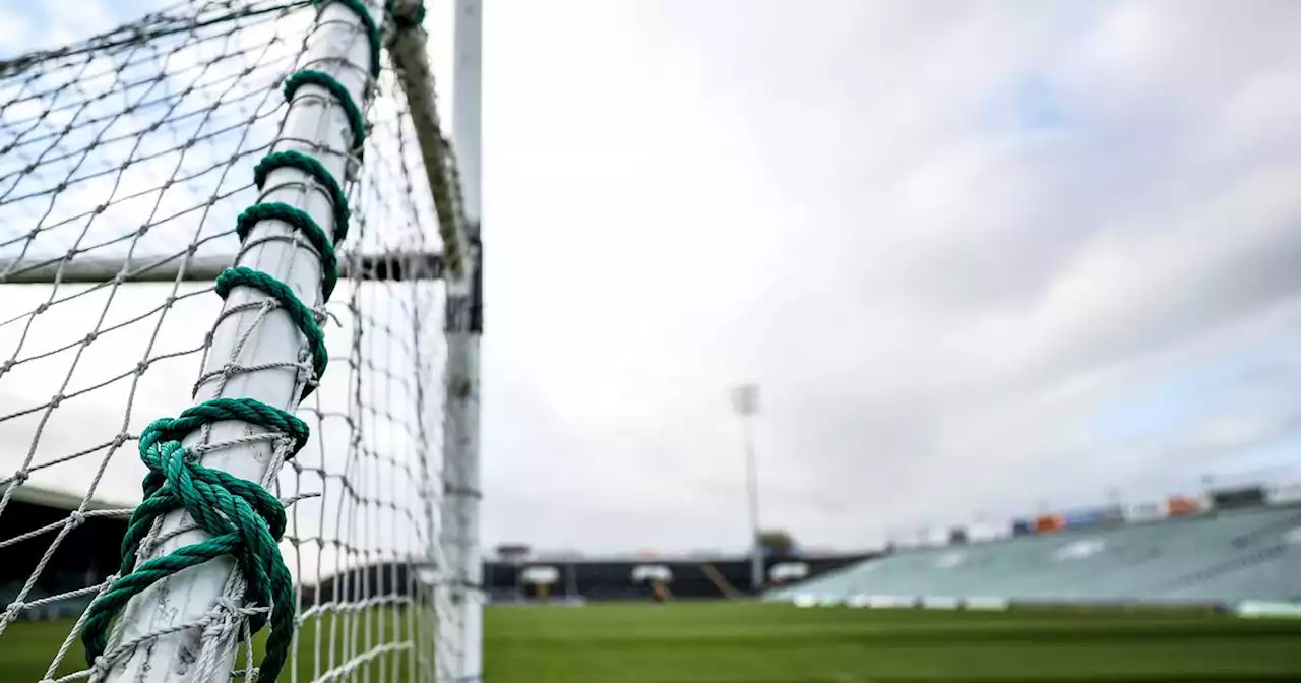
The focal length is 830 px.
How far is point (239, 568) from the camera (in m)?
0.594
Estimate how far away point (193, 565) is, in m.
0.575
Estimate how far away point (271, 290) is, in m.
0.696
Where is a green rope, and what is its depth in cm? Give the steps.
Pixel: (214, 515)
Opposite edges: (228, 398), (261, 677)
Span in the image = √((261 − 228)² + (677 − 398)²) = 281 px
Physical span ≈ 20.0 cm
Distance = focal length × physical span ÷ span in the image = 830 × 20.0 ÷ 281 = 59.1 cm
